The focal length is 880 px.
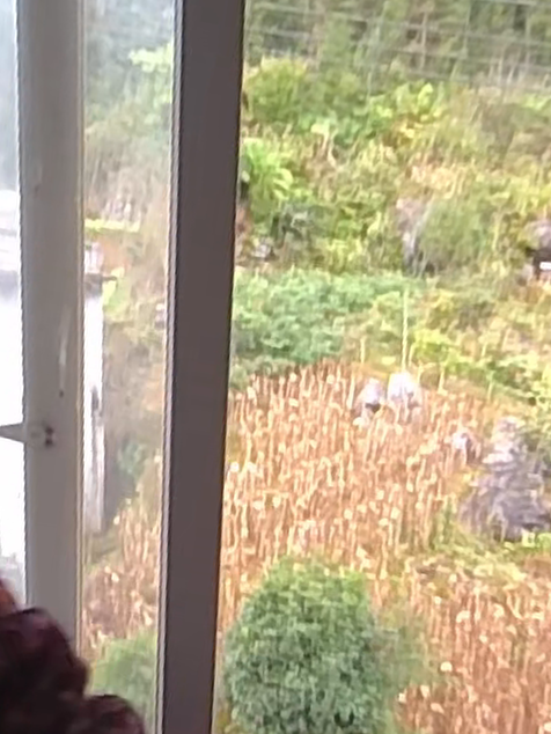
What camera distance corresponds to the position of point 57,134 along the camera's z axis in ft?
2.274

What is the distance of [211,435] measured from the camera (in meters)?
0.686

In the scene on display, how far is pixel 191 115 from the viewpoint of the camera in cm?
66.3

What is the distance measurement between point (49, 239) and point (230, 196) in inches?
5.81

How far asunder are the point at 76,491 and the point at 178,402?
5.23 inches

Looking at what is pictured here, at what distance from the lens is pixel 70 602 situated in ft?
2.363

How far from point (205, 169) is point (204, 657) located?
0.383 m

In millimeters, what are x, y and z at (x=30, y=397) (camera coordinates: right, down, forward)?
(-208, 28, 730)

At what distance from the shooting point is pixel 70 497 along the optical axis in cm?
72.8

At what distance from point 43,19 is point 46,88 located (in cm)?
4.6

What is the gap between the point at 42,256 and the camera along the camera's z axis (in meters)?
0.699

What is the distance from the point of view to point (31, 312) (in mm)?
718

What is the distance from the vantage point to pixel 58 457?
72.1 centimetres

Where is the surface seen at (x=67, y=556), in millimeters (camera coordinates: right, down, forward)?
(-180, 164, 727)

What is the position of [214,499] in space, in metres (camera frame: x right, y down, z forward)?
(-0.050, 0.108, 0.690)

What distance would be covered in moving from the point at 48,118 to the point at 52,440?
24.6 centimetres

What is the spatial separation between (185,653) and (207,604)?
0.155 ft

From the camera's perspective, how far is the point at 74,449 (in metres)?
0.725
